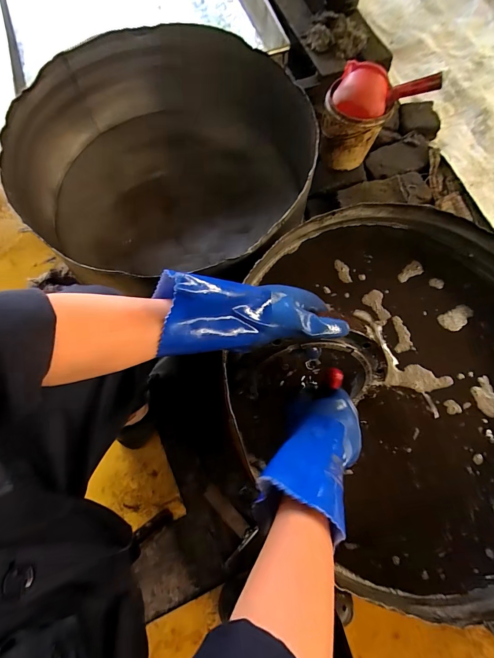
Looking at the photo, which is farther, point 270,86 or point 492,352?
point 270,86

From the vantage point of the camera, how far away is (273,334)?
1.251 ft

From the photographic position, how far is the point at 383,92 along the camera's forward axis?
32.26 inches

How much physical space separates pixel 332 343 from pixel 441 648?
2.498ft

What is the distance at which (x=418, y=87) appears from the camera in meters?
0.776

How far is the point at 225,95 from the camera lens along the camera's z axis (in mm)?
777

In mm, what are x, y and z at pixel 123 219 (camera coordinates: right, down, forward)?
(-296, -263, 774)

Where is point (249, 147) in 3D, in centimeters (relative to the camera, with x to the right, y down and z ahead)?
(0.7, -47.5, 84.2)

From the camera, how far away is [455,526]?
18.18 inches

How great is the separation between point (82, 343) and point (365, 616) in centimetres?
81.5

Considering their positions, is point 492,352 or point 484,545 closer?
point 484,545

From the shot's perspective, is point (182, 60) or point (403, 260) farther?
point (182, 60)

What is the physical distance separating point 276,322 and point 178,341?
11.4 cm

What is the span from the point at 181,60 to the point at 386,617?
1.320 m

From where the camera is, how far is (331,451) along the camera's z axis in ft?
1.114

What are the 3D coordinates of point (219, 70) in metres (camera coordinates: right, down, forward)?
(-0.062, -0.590, 0.736)

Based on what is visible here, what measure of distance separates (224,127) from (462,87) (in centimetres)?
92.1

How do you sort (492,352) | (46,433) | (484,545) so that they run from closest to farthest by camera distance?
(46,433), (484,545), (492,352)

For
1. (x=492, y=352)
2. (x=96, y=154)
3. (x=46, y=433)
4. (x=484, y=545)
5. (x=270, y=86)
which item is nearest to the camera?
(x=46, y=433)

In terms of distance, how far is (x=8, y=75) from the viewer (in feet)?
4.499

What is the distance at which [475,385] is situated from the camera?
520mm

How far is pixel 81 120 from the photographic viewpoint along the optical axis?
2.567 ft

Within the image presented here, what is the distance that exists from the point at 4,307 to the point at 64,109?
69.9 centimetres
